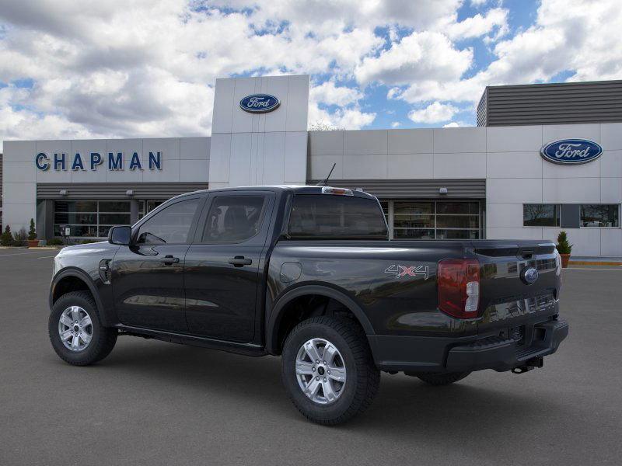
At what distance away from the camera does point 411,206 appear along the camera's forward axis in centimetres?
2864

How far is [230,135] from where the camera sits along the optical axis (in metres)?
28.2

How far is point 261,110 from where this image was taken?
91.1 ft

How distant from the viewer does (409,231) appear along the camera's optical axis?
29094 mm

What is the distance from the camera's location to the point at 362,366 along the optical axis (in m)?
4.10

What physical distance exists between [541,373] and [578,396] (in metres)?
0.83

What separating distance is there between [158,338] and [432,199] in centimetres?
2402

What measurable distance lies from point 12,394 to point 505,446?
4073 mm

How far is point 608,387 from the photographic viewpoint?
5.31 meters

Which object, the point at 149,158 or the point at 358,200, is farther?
the point at 149,158

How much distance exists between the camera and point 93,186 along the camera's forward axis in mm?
31625

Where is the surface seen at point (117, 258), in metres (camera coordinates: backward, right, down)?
(-5.85, -1.98, 0.26)

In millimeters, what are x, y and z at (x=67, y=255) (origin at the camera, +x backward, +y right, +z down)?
(-6316, -2684, 253)

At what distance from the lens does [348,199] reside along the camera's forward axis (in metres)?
5.68

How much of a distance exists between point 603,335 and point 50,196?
3100 centimetres

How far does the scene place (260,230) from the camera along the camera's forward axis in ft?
16.2

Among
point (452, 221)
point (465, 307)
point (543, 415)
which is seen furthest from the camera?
point (452, 221)

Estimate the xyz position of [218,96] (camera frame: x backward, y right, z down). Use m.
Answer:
(-28.70, -4.65, -6.83)

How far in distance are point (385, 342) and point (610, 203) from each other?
2518 cm

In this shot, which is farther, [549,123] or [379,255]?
[549,123]

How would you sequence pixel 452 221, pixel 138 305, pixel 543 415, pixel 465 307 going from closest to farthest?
pixel 465 307, pixel 543 415, pixel 138 305, pixel 452 221

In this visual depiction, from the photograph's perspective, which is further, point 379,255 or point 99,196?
point 99,196

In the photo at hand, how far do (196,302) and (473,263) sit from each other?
2.55 m
